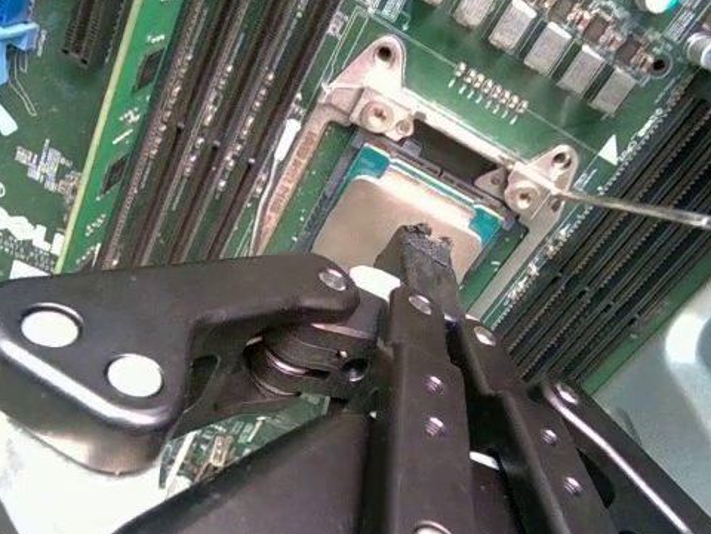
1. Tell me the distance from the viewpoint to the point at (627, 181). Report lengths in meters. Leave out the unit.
0.160
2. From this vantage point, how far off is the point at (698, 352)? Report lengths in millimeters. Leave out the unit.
175
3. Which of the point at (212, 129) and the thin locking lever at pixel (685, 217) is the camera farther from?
point at (212, 129)
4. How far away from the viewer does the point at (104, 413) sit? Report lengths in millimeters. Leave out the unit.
62
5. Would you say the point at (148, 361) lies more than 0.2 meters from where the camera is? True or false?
False.
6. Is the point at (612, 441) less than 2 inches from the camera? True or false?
False.
